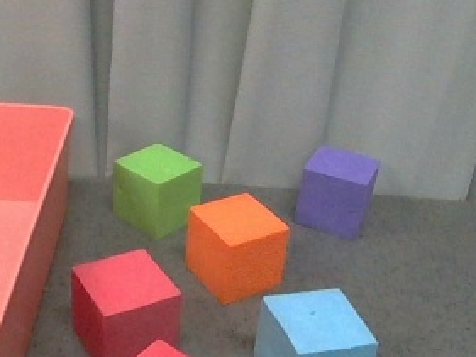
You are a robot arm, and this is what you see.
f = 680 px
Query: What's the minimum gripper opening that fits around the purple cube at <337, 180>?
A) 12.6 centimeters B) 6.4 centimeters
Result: B)
